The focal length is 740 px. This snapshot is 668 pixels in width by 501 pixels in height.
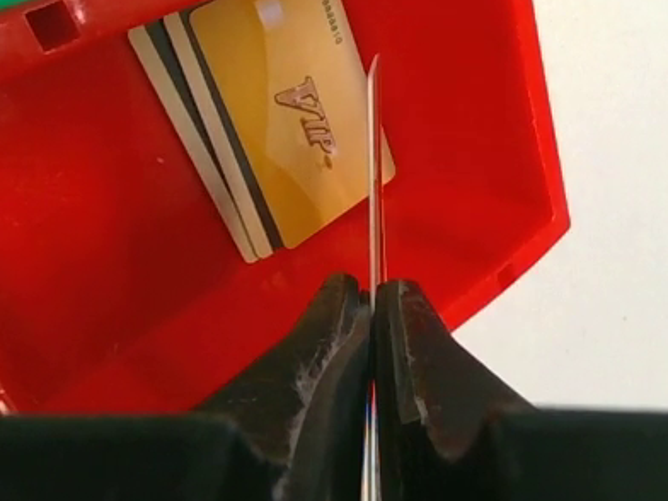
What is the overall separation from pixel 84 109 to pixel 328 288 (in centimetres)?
11.2

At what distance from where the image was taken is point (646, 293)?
423mm

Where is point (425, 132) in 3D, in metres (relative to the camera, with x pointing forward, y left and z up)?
(0.242, -0.031, 0.040)

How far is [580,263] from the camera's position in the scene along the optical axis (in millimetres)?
376

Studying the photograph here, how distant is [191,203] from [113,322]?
4.3 centimetres

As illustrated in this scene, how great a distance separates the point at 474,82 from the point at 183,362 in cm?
11.9

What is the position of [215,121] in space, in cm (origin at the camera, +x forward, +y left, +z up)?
(22.6, 3.6, 4.0)

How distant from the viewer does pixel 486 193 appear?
0.765ft

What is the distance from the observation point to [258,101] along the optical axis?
23.1cm

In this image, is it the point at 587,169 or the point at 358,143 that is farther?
the point at 587,169

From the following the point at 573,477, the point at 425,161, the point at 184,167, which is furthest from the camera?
the point at 425,161

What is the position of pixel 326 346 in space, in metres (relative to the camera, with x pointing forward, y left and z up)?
(0.102, 0.001, -0.013)

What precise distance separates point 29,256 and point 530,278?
0.761ft

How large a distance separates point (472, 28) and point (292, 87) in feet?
0.209

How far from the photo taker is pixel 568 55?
334 millimetres

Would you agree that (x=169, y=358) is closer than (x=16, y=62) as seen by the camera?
No

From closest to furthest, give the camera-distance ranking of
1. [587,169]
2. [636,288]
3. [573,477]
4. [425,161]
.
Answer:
1. [573,477]
2. [425,161]
3. [587,169]
4. [636,288]

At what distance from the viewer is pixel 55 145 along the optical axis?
0.205 m

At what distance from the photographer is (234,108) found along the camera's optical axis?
0.745 feet

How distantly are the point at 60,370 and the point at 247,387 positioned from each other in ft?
0.497

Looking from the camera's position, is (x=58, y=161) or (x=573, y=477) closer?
(x=573, y=477)

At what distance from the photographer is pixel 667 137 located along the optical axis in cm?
40.1

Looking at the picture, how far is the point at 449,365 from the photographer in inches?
3.72
